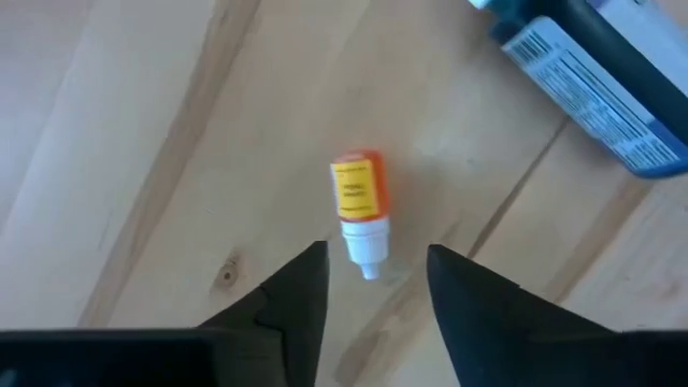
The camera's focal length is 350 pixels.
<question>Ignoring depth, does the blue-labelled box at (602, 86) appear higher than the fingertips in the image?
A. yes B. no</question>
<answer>A</answer>
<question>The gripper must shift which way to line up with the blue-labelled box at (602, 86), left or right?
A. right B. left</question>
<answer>A</answer>
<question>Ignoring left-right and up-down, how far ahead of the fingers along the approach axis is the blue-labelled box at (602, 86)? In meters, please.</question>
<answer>0.010 m</answer>
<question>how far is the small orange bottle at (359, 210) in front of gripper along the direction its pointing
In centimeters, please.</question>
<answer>1.5 cm</answer>
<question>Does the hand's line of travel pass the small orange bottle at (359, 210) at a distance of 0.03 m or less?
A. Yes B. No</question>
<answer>A</answer>
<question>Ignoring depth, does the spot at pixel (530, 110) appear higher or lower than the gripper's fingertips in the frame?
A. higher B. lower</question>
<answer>A</answer>
